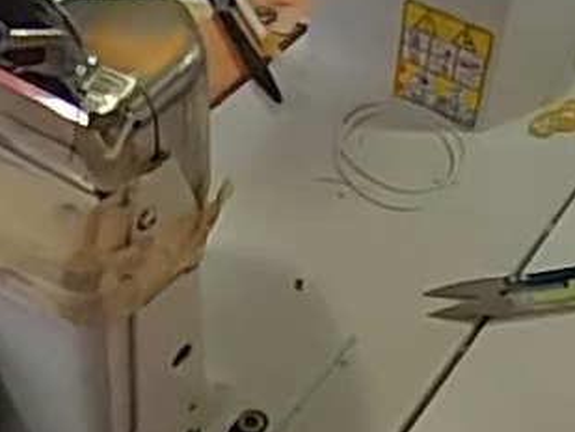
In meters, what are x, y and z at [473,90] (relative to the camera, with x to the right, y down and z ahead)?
(0.093, -0.062, 0.559)

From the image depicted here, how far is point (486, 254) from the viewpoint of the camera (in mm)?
515

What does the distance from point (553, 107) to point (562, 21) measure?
44mm

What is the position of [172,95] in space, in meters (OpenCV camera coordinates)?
(-0.032, -0.033, 0.319)

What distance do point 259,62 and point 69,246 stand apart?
29.8 centimetres

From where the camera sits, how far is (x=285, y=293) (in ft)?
1.631

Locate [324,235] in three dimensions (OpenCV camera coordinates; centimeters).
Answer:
(1.7, 0.9, 52.1)

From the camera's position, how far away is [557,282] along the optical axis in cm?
49.3

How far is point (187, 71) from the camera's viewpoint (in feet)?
1.075

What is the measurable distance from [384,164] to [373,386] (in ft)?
0.426

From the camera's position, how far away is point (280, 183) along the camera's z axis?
0.541 meters

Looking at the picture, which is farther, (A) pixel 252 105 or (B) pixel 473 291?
(A) pixel 252 105

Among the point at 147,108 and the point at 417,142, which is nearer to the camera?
the point at 147,108

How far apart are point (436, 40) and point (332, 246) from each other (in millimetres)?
120

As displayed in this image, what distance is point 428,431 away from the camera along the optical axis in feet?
1.458

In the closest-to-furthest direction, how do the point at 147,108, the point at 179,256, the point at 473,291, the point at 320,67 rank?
the point at 147,108 < the point at 179,256 < the point at 473,291 < the point at 320,67

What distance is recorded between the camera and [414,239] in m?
0.519

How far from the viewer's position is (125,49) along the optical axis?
322mm

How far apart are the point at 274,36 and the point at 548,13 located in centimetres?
14.9

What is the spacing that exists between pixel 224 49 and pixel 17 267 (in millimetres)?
300

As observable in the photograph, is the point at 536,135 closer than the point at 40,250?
No

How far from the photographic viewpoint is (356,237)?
0.521m

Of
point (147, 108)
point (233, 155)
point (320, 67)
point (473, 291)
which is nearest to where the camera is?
point (147, 108)
